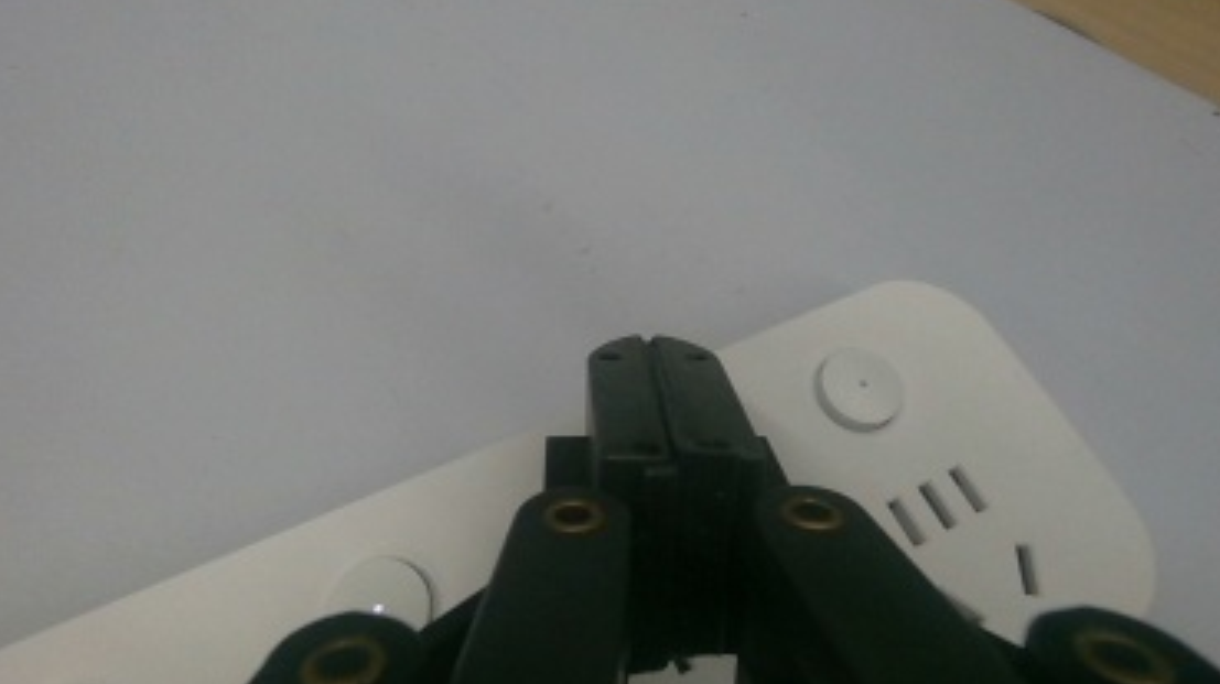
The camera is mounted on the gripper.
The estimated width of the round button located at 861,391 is 0.6 inches.
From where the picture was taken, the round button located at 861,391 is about 4.7 inches away.
